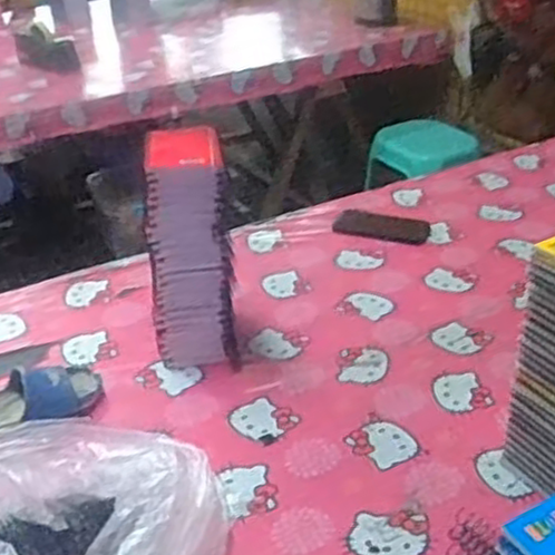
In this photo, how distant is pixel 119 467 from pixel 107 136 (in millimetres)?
2033

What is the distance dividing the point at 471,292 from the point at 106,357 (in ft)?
1.914

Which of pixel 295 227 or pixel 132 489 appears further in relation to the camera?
pixel 295 227

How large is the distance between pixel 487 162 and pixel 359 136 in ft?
4.052

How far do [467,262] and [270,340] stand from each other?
426 millimetres

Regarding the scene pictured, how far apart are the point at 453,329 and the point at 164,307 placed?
423mm

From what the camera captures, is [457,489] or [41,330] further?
[41,330]

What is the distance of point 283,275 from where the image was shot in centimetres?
135.2

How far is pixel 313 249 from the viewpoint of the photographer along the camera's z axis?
1.449 meters

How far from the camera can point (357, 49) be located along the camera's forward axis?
106.18 inches

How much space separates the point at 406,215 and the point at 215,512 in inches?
36.12

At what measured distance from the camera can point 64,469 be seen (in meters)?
0.880

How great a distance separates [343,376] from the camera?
3.647 feet

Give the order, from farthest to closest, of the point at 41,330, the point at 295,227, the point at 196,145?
the point at 295,227 > the point at 41,330 > the point at 196,145

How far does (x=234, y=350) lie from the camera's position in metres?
1.150

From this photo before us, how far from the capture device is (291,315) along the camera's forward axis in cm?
125.6

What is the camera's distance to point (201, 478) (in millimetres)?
859

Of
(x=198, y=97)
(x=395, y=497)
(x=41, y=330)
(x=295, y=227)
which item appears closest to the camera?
(x=395, y=497)

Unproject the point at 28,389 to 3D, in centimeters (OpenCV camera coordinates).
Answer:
(-31.0, 14.1, 103.6)

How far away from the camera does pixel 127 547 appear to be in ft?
2.479

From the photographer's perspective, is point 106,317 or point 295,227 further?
point 295,227

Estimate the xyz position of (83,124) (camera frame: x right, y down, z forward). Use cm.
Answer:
(-53.2, -42.0, 230.5)

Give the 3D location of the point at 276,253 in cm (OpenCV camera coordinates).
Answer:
(0.0, -4.2, 143.0)
